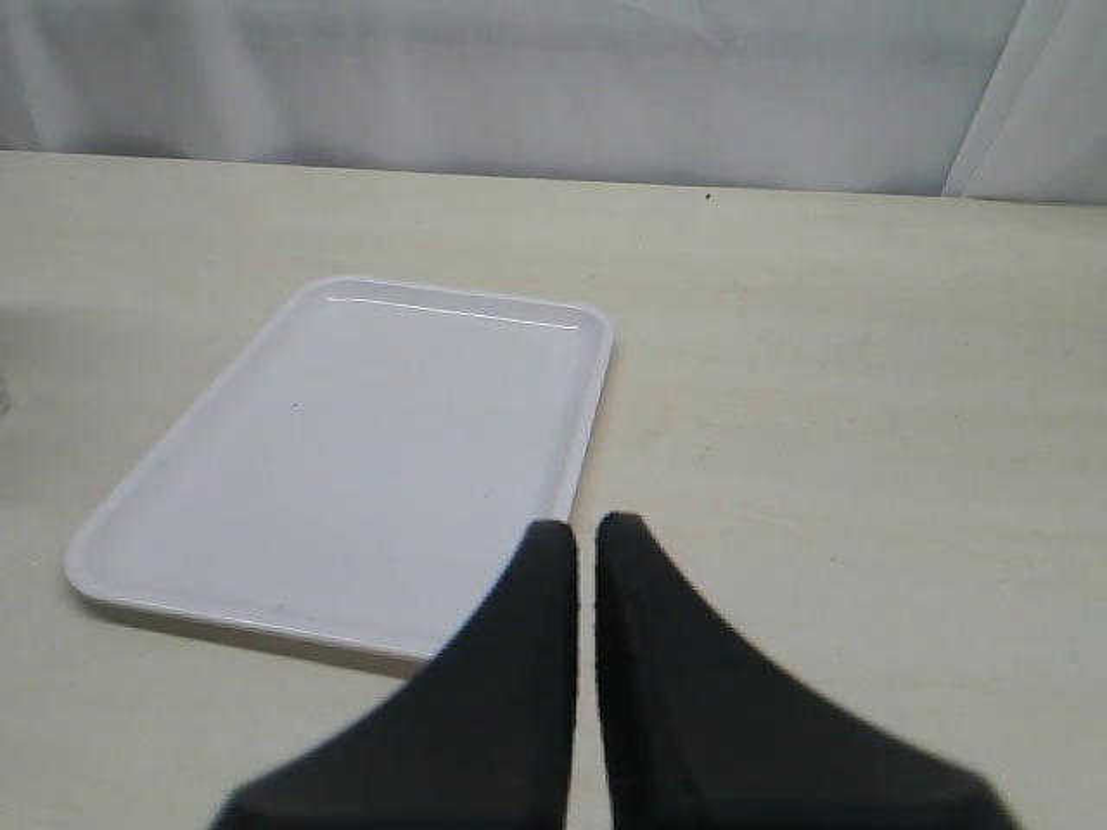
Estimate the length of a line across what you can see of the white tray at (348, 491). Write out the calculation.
True size ≈ 19.5 cm
Edges: (177, 425), (571, 496)
Size in the image = √((571 - 177)² + (496 - 425)²) = 400 px
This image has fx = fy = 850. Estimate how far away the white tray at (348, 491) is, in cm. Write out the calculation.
Depth = focal length · true size / size in the image = 850 · 19.5 / 400 = 41.4 cm
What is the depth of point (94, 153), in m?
0.73
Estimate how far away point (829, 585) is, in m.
0.35
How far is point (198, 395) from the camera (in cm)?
44.7
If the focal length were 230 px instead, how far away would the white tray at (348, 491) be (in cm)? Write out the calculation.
Depth = focal length · true size / size in the image = 230 · 19.5 / 400 = 11.2 cm
